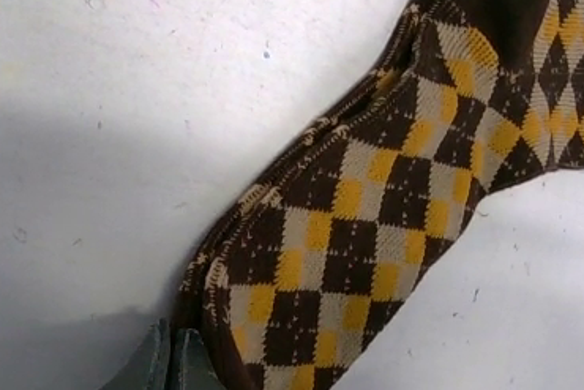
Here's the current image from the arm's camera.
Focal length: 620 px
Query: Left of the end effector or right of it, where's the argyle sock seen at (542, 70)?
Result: Right, that's it.
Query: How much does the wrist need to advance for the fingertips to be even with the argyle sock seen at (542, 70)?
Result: Estimated 12.7 centimeters.
